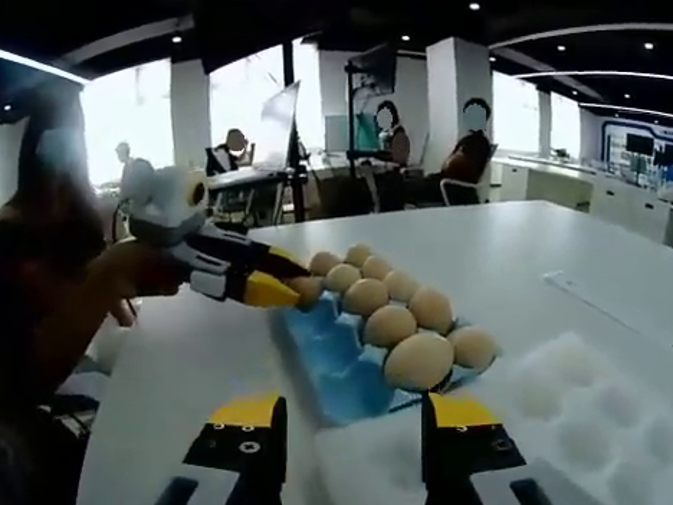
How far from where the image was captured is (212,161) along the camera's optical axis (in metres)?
2.322

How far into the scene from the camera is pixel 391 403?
17.5 cm

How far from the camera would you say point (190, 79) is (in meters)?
3.818

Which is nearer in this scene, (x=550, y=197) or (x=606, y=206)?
(x=606, y=206)

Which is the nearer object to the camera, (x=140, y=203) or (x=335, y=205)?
(x=140, y=203)

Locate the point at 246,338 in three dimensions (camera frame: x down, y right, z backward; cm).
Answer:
(9.1, -9.6, -30.3)

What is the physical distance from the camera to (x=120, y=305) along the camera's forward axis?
28.2 cm

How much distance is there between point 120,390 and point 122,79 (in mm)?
5366

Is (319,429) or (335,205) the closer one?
(319,429)

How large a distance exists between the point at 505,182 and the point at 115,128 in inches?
220.06

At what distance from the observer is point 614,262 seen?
0.404 m

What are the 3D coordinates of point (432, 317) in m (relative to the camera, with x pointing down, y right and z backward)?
(0.055, 0.081, -0.246)

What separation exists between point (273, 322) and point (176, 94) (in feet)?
16.351

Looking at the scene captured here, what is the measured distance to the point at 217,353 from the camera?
27.9cm

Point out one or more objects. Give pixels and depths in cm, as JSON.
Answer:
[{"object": "tray", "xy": [319, 366], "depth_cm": 21.8}]

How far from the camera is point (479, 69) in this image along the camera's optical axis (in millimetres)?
3660

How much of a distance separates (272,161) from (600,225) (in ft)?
3.273

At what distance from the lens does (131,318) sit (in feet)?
1.046
